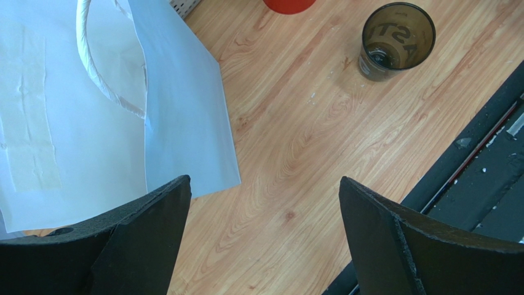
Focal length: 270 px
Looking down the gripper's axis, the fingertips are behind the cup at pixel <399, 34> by 29cm.
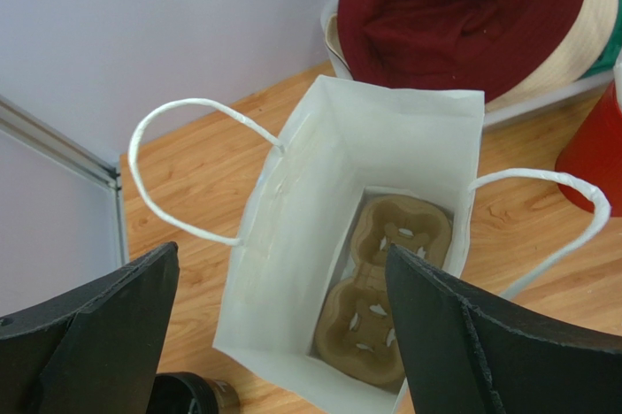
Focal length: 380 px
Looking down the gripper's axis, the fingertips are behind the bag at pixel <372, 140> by 19cm.
